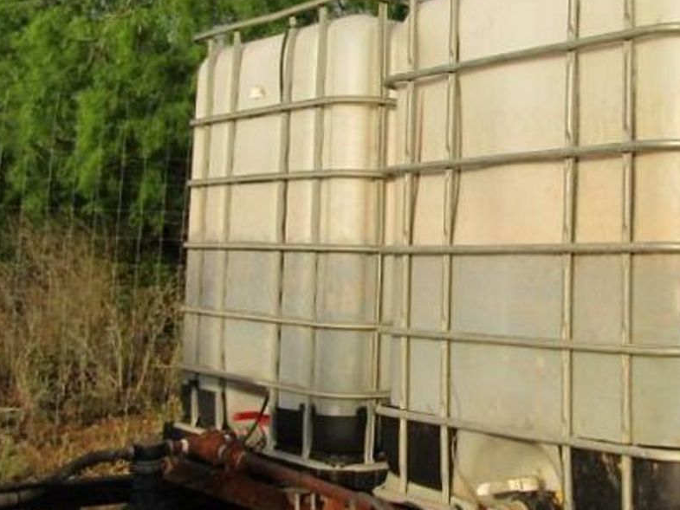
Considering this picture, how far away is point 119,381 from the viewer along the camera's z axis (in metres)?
10.3

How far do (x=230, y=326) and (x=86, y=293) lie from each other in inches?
238

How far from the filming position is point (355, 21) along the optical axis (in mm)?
3983

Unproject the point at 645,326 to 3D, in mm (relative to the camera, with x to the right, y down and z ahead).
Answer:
(700, 164, 2811)

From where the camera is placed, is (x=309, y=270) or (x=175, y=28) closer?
(x=309, y=270)

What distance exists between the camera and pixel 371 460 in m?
3.92

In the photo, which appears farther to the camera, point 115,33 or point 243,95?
point 115,33

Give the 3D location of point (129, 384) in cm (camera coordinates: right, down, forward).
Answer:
(-169, 104, 1052)

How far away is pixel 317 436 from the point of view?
13.1ft

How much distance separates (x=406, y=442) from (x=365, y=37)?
1.27 m

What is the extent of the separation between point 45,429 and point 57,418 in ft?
0.49

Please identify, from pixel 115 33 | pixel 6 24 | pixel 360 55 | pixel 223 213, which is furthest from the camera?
pixel 6 24

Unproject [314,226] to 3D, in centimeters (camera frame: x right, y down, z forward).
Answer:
(-8, -9, 403)

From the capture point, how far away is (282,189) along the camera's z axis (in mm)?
4203

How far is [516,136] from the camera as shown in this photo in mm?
3192

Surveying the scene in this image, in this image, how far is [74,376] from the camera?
1024cm

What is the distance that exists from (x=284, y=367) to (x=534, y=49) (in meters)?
1.52

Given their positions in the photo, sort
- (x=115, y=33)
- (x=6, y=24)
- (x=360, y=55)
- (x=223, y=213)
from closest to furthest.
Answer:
(x=360, y=55) < (x=223, y=213) < (x=115, y=33) < (x=6, y=24)

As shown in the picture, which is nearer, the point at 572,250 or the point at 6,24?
the point at 572,250

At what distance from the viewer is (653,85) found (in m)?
2.81

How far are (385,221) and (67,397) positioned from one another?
679cm

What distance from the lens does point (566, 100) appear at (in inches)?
120

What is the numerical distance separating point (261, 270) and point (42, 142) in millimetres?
6461
